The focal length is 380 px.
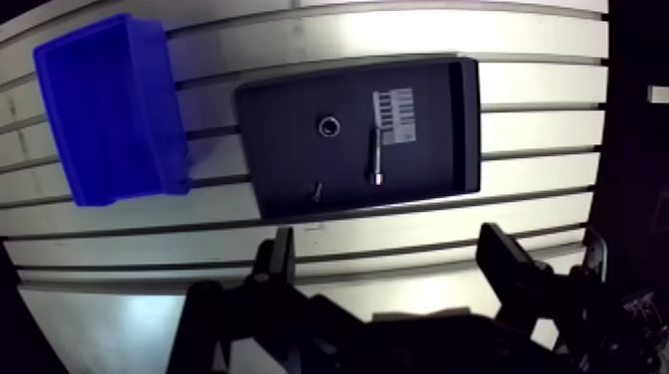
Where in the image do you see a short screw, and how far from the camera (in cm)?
[317,191], 36.2 cm

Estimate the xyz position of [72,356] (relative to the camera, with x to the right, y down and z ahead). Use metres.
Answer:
(-0.406, 0.272, 0.486)

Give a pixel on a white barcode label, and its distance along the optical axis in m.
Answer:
[393, 102], 0.332 m

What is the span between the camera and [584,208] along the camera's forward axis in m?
0.38

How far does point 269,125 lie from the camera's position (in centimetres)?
34.0

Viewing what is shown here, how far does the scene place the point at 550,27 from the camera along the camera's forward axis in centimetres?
30.1

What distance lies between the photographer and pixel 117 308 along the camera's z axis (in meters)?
0.43

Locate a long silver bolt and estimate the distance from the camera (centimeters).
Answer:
(375, 159), 34.4 centimeters

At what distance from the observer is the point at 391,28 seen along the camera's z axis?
0.31 metres

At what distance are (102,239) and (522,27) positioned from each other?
512 mm

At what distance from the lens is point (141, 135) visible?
348mm

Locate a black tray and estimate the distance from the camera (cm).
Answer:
[439, 149], 34.9 cm

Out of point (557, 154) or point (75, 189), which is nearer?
point (75, 189)

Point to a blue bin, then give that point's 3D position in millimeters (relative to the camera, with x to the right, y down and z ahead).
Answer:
[110,108], at (-211, -83, 336)

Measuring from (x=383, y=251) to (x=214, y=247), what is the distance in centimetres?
18.5

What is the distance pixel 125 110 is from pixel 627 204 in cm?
200.6

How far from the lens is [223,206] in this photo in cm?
38.4

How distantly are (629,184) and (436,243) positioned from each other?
164.1 centimetres

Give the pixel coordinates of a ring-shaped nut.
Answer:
(329, 125)

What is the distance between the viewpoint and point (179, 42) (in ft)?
1.04

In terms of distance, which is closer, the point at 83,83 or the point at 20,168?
the point at 83,83

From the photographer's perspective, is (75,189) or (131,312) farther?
(131,312)

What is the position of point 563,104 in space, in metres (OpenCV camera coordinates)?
(0.260, -0.092, 0.339)
